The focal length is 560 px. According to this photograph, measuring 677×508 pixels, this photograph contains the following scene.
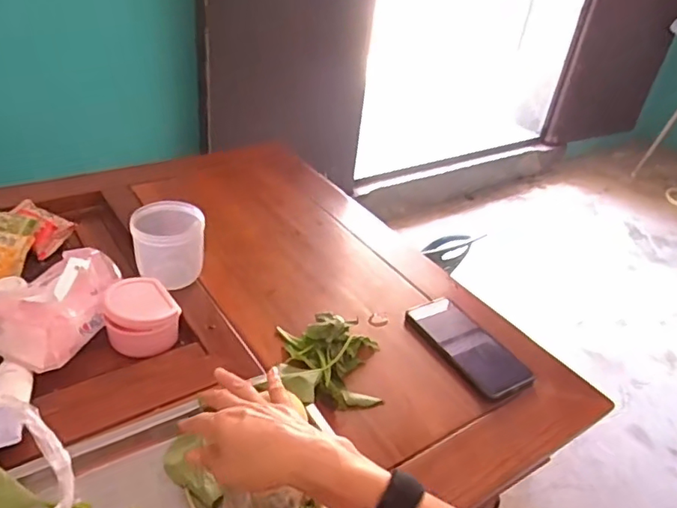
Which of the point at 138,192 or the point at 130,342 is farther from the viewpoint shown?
the point at 138,192

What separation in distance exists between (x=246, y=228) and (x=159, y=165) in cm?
31.5

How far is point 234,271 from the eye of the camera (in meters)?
0.788

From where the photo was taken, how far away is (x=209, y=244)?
83.1 cm

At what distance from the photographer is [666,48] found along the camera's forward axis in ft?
7.229

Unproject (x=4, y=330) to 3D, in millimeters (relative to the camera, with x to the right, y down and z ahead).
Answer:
(-359, 82, 603)

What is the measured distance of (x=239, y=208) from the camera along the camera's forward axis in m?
0.925

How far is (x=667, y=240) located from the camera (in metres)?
2.503

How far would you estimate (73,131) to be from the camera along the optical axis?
4.878 ft

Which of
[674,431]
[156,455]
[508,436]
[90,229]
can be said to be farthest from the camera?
[674,431]

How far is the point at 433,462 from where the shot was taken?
0.559 meters

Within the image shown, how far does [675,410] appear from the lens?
170.5cm

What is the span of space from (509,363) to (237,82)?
1330 mm

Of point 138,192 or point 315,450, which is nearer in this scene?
point 315,450

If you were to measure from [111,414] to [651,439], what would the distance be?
1.549 meters

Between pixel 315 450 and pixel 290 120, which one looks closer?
pixel 315 450

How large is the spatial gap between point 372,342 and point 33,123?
1191 millimetres

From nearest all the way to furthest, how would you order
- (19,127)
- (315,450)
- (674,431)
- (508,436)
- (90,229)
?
(315,450) < (508,436) < (90,229) < (19,127) < (674,431)

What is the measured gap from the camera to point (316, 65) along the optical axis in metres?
1.712

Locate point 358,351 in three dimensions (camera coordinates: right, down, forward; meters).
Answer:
(0.024, 0.118, 0.680)

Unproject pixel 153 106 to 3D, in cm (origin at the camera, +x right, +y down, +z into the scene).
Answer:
(-51.7, -41.3, 156.6)

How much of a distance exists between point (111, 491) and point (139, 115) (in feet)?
4.129

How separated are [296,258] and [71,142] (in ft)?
3.163
